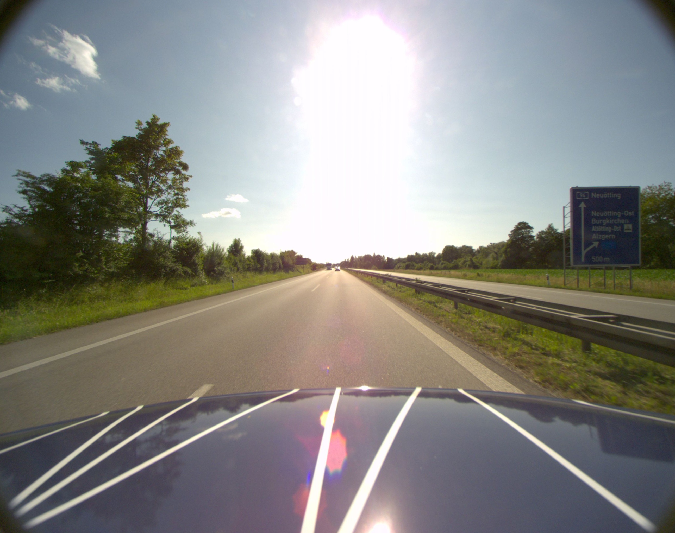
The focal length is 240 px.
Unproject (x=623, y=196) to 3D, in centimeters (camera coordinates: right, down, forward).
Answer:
(2061, -529, 1717)

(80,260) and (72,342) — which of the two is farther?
(80,260)

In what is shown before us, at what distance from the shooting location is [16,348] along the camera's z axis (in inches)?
230

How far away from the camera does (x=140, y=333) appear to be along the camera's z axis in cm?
666

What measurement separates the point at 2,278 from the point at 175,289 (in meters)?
7.82

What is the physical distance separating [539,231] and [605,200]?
2670 inches

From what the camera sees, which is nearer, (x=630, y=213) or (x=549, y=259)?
(x=630, y=213)

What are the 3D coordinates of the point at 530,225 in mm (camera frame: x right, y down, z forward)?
(63133, -14407, 78101)

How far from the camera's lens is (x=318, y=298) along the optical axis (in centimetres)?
1220

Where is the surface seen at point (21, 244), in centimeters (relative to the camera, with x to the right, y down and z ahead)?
(-1239, -97, 927)

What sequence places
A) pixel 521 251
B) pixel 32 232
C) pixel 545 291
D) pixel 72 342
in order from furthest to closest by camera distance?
pixel 521 251 → pixel 545 291 → pixel 32 232 → pixel 72 342

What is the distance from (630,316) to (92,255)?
2270 cm

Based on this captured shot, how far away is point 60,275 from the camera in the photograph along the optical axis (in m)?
10.7

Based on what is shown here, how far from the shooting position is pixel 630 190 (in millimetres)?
17175

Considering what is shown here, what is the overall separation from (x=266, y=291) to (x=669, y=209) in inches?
3035

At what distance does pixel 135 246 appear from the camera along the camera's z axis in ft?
61.2

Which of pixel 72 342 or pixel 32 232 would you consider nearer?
pixel 72 342

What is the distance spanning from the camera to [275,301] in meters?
11.7

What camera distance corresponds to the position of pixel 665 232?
46.0 meters

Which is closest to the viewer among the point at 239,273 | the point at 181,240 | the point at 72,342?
the point at 72,342

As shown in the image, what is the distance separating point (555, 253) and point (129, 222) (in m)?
87.2

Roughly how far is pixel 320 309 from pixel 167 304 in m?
7.96

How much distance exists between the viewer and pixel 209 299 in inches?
559
